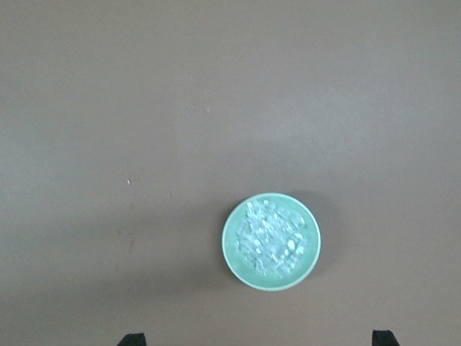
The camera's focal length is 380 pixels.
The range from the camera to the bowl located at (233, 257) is 21 in.
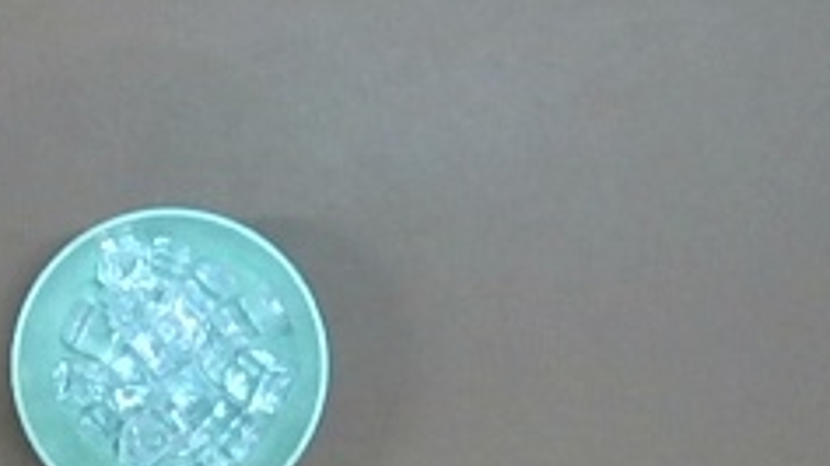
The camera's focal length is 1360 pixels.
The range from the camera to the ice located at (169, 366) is 24 in.
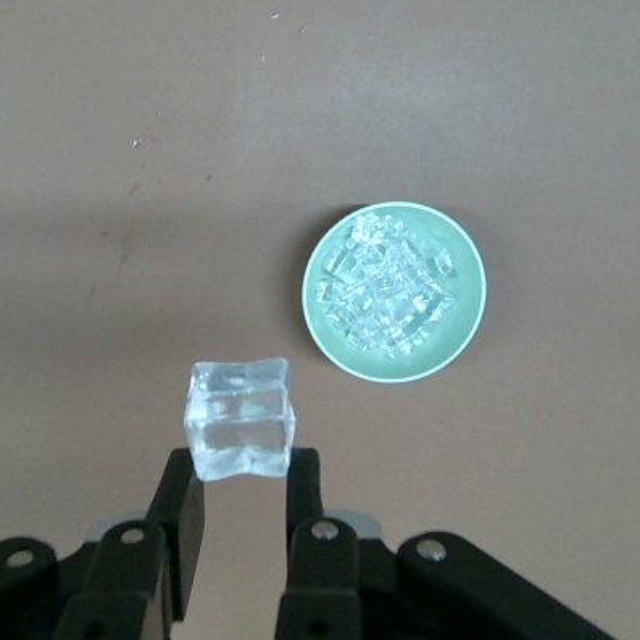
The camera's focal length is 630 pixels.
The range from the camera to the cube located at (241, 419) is 6 in.
